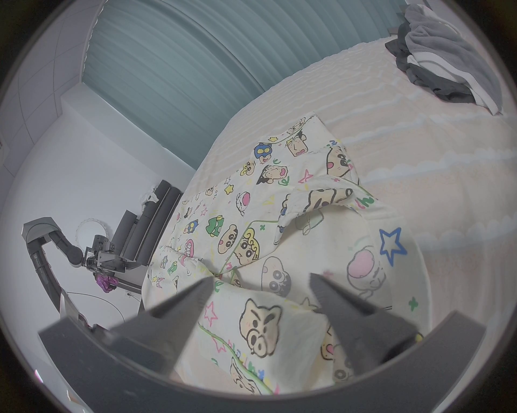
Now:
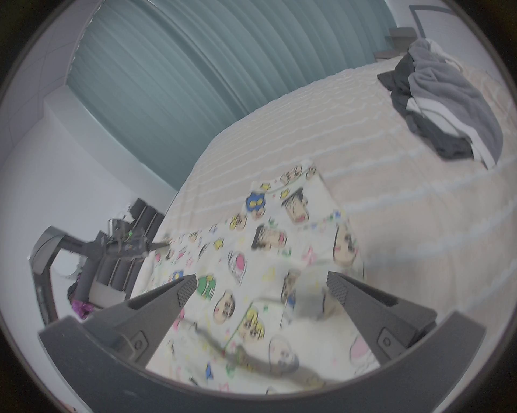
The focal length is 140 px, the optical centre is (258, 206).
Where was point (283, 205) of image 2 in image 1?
[285, 146]
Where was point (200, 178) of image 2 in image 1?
[219, 150]
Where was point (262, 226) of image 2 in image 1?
[267, 166]
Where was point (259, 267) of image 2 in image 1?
[262, 197]
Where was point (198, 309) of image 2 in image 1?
[205, 246]
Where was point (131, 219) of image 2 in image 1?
[156, 199]
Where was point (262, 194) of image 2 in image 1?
[269, 144]
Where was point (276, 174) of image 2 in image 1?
[284, 130]
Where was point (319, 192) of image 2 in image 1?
[316, 128]
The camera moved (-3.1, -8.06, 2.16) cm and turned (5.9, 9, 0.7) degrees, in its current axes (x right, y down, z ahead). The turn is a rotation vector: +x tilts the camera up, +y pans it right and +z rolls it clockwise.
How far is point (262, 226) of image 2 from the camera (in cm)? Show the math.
In image 1: (267, 166)
Lens distortion: small
Without the rotation = (267, 166) rotated by (-5.9, -9, -0.7) degrees = (245, 181)
Shift in y = 181 − 226 = -45 px
Pixels from centre = 181 − 206 = -25 px
Depth = (focal length × move down − pixels from centre × move ahead) / shift = (140 × (-8.06) − (-25) × 2.16) / (-45) = (-1128.4 − (-54)) / (-45) = -1074.4 / (-45) = 23.9 cm
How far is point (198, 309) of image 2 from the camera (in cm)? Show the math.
In image 1: (205, 246)
Lens distortion: too large to triangulate
Depth by eye ≈ 20.5 cm
